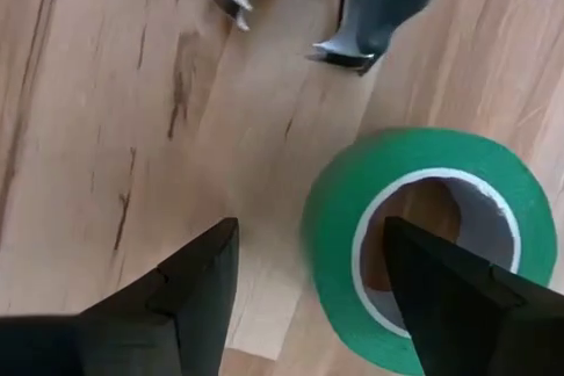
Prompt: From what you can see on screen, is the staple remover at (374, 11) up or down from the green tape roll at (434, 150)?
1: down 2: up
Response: 2

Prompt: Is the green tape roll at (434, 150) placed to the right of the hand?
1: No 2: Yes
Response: 2

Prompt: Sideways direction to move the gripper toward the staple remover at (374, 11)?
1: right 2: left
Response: 1

